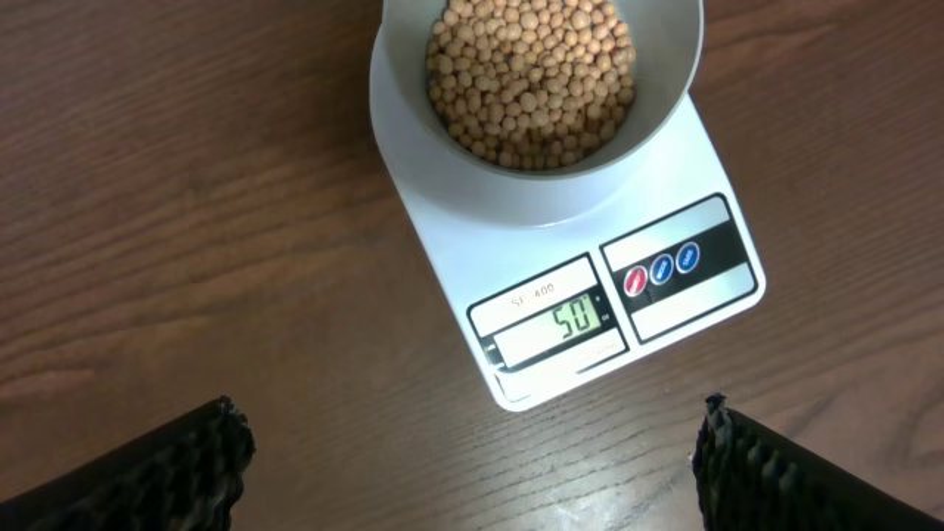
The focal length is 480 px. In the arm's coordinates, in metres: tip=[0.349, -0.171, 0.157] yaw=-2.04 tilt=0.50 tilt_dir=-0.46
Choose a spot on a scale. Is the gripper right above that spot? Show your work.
Scale: pixel (595, 264)
Spot straight below the gripper: (476, 347)
Gap right in the image ≈ 0.058 m
Gap up in the image ≈ 0.042 m
Image right, in the arm's axes = (cos(yaw), sin(yaw)) = (cos(-2.04), sin(-2.04)) = (-0.452, -0.892)
Image up, in the arm's axes = (-sin(yaw), cos(yaw)) = (0.892, -0.452)
Move = gap right * image right + gap up * image up = 0.058 * (-0.452, -0.892) + 0.042 * (0.892, -0.452) = (0.011, -0.071) m
Target = tip + move = (0.349, -0.171) + (0.011, -0.071) = (0.360, -0.242) m
Distance to move = sqrt(0.011^2 + (-0.071)^2) = 0.072 m
Lined up (within 0.02 m)? 0.072 >= 0.02, so no
